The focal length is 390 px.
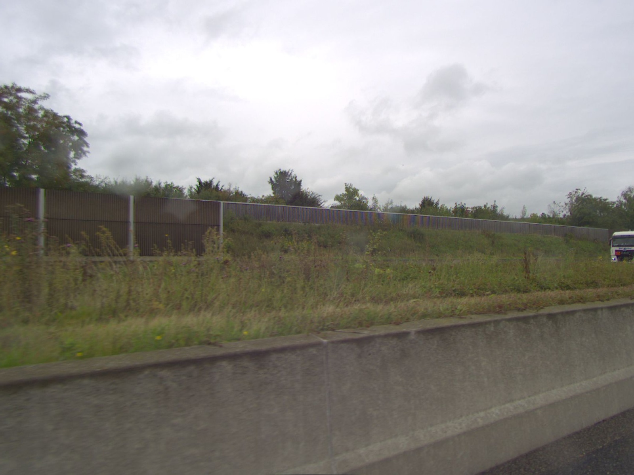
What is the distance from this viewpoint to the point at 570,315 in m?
3.48

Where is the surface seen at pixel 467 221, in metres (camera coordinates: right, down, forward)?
(18.08, -1.92, 46.89)

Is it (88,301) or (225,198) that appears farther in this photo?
(225,198)

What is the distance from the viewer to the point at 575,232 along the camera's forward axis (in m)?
59.4

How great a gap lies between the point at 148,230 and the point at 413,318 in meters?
21.3

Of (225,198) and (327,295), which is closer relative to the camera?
(327,295)

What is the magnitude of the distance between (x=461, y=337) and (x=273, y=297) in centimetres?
191

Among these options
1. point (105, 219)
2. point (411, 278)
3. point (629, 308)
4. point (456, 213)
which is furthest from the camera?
point (456, 213)

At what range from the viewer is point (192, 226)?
22803mm

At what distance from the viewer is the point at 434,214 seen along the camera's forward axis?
44224 mm

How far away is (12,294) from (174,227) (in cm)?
1950

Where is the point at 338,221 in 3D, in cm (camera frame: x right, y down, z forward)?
(211, -154, 3811)

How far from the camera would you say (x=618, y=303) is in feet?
13.5

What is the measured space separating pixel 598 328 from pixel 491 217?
171ft

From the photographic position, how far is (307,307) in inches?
151

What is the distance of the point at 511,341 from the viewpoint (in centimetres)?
300

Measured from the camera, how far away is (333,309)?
11.2 feet

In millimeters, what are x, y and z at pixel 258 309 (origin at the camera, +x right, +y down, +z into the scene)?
(-556, 659, 3702)

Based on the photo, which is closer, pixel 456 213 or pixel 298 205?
pixel 298 205

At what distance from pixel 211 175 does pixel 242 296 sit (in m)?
35.8

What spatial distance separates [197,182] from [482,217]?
33751 mm

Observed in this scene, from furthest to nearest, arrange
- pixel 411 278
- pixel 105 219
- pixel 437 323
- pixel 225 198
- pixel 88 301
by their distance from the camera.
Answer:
pixel 225 198 → pixel 105 219 → pixel 411 278 → pixel 88 301 → pixel 437 323

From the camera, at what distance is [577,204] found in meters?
71.1
